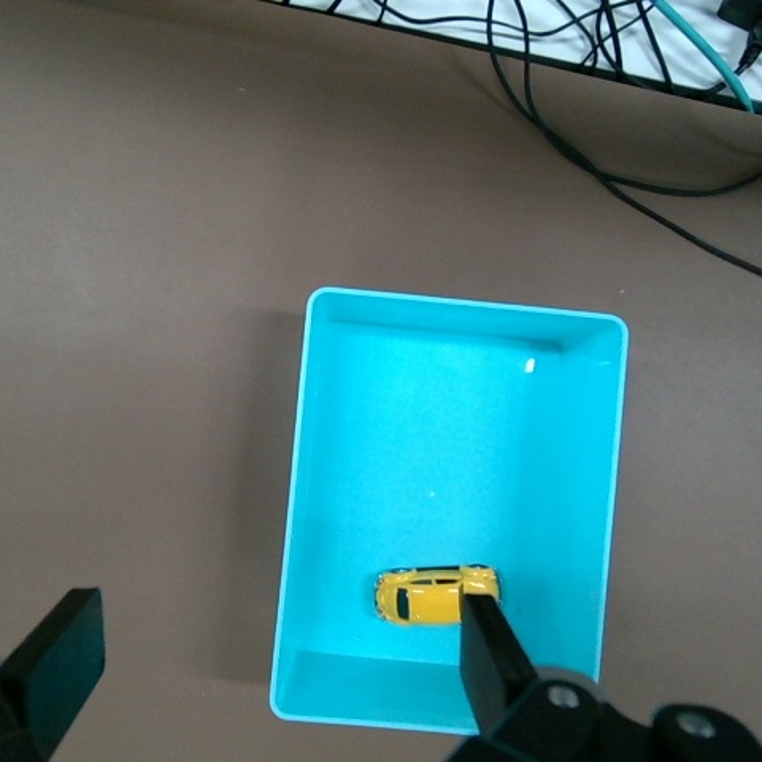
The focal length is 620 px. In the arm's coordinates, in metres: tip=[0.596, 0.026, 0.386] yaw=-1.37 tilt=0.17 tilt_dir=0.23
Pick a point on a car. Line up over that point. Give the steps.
Car: pixel (424, 594)
Spot straight below the gripper: (314, 473)
Offset right in the picture ≈ 0.091 m
Offset up in the picture ≈ -0.099 m
Picture right, in the arm's axes = (cos(yaw), sin(yaw)) = (cos(-1.37), sin(-1.37)) = (0.199, -0.980)
Picture up, in the arm's axes = (-sin(yaw), cos(yaw)) = (0.980, 0.199)
Move = offset right * picture right + offset up * picture up = 0.091 * (0.199, -0.980) + (-0.099) * (0.980, 0.199) = (-0.079, -0.109) m
Target = tip + move = (0.596, 0.026) + (-0.079, -0.109) = (0.517, -0.083) m
Distance to move = sqrt((-0.079)^2 + (-0.109)^2) = 0.135 m
Lined up already (within 0.02 m)? 0.135 >= 0.02, so no
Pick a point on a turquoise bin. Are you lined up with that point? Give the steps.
Turquoise bin: pixel (459, 421)
Spot straight below the gripper: (314, 473)
Offset right in the picture ≈ 0.132 m
Offset up in the picture ≈ 0.045 m
Picture right, in the arm's axes = (cos(yaw), sin(yaw)) = (cos(-1.37), sin(-1.37)) = (0.199, -0.980)
Picture up, in the arm's axes = (-sin(yaw), cos(yaw)) = (0.980, 0.199)
Move = offset right * picture right + offset up * picture up = 0.132 * (0.199, -0.980) + 0.045 * (0.980, 0.199) = (0.070, -0.120) m
Target = tip + move = (0.596, 0.026) + (0.070, -0.120) = (0.666, -0.094) m
Distance to move = sqrt(0.070^2 + (-0.120)^2) = 0.139 m
Lined up (within 0.02 m)? 0.139 >= 0.02, so no
